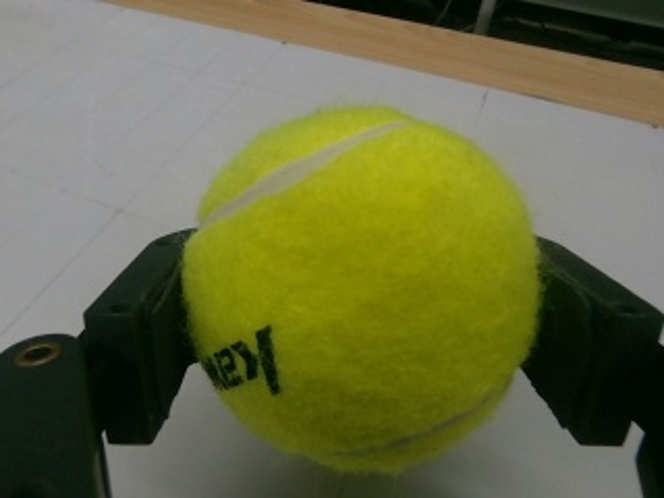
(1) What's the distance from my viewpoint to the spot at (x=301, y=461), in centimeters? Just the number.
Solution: 12.1
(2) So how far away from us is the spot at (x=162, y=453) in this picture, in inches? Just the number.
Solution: 4.8
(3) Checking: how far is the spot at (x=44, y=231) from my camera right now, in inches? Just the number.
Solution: 6.6
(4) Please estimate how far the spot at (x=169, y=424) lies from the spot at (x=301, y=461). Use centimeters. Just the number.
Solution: 3.9
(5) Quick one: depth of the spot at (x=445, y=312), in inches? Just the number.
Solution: 2.2
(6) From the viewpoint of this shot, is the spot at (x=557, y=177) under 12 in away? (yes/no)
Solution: Yes
